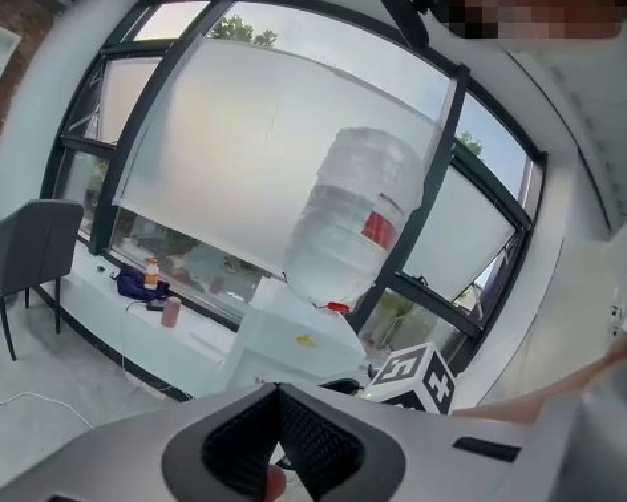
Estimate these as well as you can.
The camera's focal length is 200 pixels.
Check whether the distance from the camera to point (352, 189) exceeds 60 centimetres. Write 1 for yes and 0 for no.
0
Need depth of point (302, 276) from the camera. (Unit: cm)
45.9 centimetres.
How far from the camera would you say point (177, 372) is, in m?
0.698 metres.
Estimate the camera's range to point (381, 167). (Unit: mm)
438 millimetres.
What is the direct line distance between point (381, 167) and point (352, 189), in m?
0.087 metres.
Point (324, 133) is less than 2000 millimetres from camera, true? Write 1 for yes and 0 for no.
1
